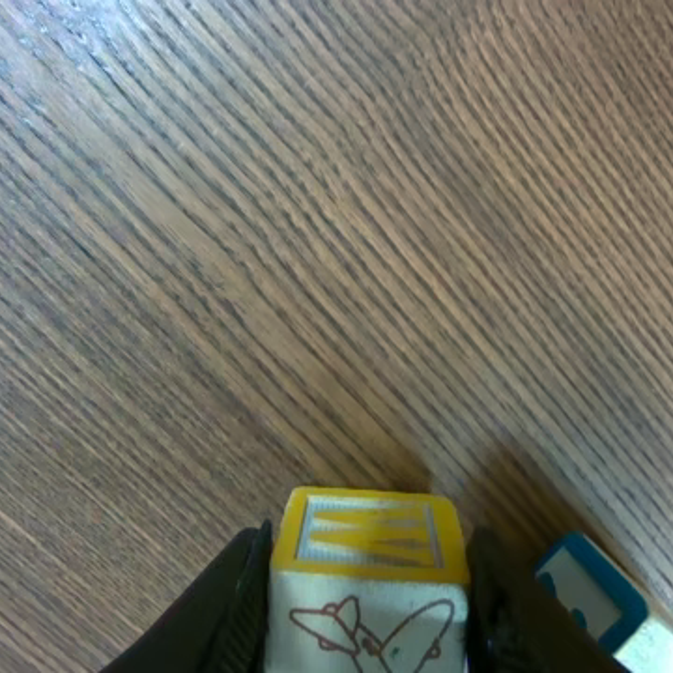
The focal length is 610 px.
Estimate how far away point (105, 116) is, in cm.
9.8
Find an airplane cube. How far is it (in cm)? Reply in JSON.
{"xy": [367, 563], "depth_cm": 8.3}
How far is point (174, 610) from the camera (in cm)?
6.6
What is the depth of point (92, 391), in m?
0.106
